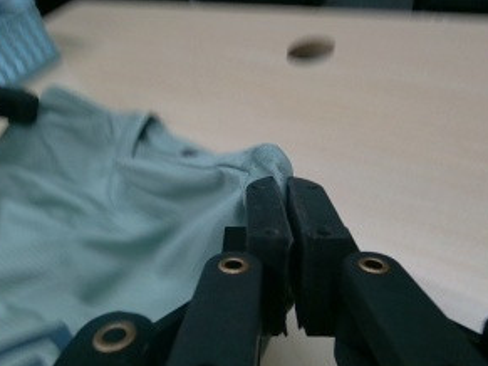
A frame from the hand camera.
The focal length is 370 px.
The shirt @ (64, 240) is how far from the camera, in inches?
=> 9.9 inches
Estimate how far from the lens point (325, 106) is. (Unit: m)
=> 0.310 meters
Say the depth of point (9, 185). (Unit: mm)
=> 300 millimeters
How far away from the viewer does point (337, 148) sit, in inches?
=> 10.7 inches
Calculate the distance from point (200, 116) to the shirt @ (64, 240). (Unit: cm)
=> 16.1 centimeters
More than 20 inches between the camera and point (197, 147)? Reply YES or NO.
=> NO
